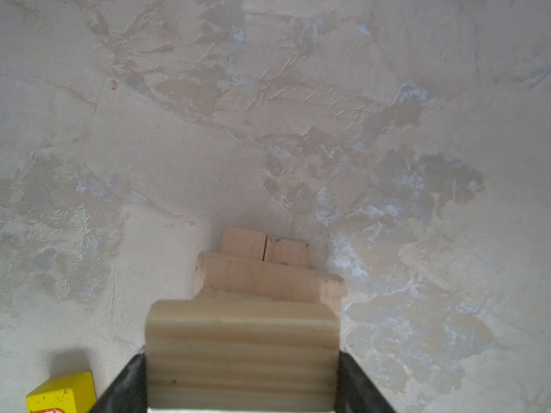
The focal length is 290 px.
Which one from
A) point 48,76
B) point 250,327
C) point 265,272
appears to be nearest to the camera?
point 250,327

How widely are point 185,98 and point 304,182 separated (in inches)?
3.52

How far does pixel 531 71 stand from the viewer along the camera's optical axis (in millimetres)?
192

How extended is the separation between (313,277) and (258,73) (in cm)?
11.9

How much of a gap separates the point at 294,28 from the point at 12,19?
18.7 cm

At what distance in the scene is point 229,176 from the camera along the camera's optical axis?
0.179 m

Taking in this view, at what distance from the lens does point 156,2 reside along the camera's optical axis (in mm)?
181

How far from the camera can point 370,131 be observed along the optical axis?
0.607 feet

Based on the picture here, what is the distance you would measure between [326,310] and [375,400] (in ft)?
0.086

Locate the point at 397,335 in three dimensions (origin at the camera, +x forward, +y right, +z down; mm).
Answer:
(181, 70, 70)

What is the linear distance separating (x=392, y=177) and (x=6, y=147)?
0.246m

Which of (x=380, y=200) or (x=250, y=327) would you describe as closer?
(x=250, y=327)

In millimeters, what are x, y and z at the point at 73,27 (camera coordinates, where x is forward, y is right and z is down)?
(177, -132, -110)

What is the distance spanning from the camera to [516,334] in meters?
0.185

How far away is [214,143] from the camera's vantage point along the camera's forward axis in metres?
0.179

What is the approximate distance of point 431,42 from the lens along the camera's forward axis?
7.46 inches

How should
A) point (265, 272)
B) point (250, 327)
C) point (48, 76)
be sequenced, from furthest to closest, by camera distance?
point (48, 76), point (265, 272), point (250, 327)

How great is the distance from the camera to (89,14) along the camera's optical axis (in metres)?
0.178

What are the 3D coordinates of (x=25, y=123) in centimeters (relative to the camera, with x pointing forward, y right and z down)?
(17.3, -16.4, -5.1)

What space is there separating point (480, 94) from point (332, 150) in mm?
91

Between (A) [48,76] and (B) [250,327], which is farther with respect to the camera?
(A) [48,76]

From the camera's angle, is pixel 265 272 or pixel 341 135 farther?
pixel 341 135

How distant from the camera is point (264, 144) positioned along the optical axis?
181mm
